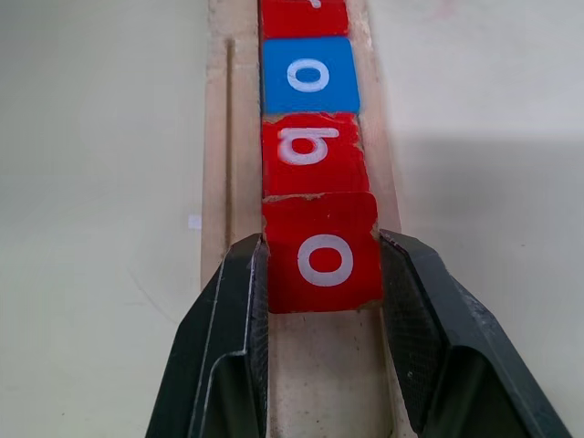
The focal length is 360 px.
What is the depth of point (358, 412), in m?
0.09
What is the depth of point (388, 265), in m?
0.09
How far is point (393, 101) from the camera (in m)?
0.13
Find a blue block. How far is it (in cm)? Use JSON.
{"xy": [305, 59], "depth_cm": 12.0}
